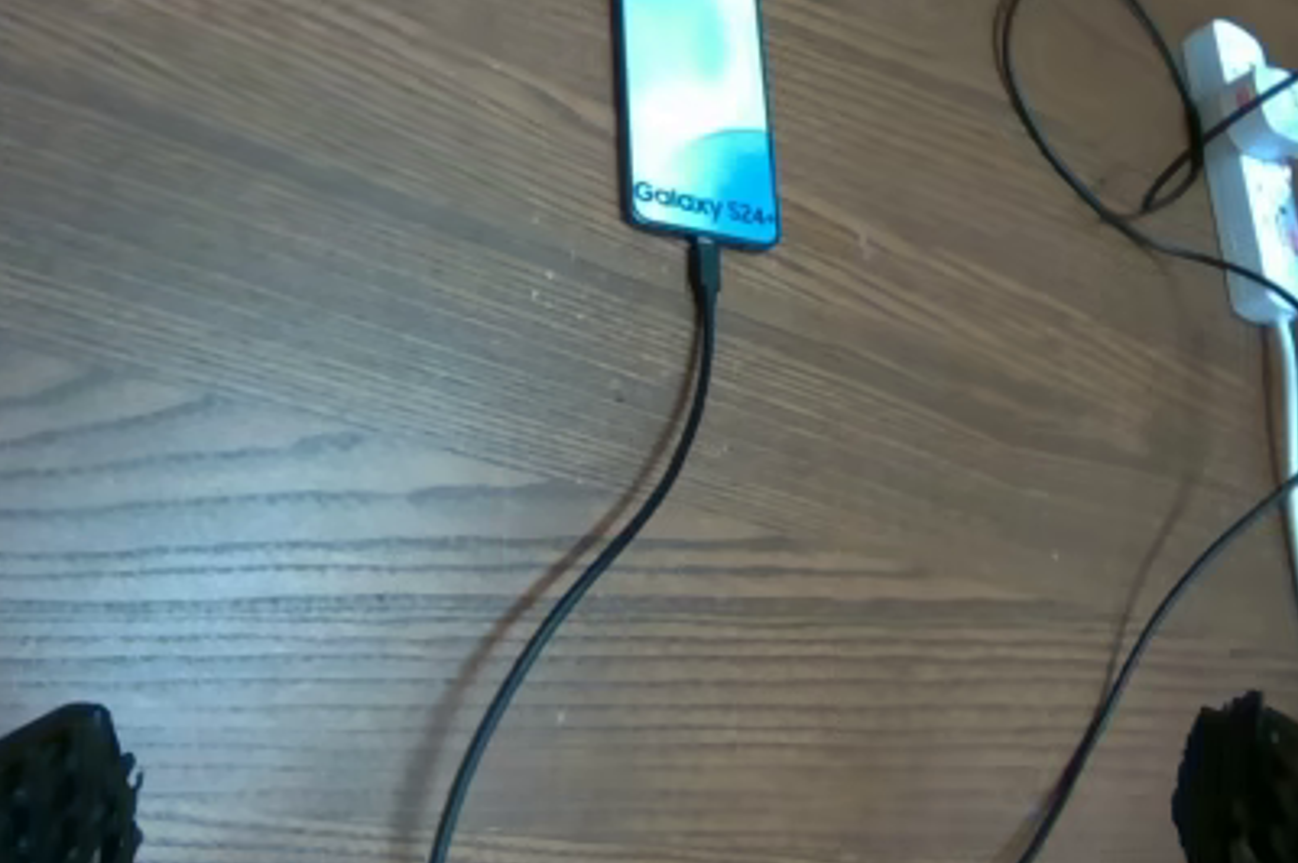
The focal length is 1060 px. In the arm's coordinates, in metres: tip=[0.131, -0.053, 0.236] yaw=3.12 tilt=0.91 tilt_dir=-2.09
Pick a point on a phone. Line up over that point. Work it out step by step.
Phone: pixel (692, 89)
Spot straight below the gripper: (164, 736)
Error right in the picture ≈ 0.176 m
Error up in the picture ≈ 0.269 m
Picture right, in the arm's axes = (cos(yaw), sin(yaw)) = (cos(3.12), sin(3.12)) = (-1.000, 0.022)
Picture up, in the arm's axes = (-sin(yaw), cos(yaw)) = (-0.022, -1.000)
Move = error right * picture right + error up * picture up = 0.176 * (-1.000, 0.022) + 0.269 * (-0.022, -1.000) = (-0.182, -0.265) m
Goal = tip + move = (0.131, -0.053) + (-0.182, -0.265) = (-0.051, -0.318) m
Distance to move = sqrt((-0.182)^2 + (-0.265)^2) = 0.321 m
Already lined up (within 0.02 m)? 0.321 >= 0.02, so no
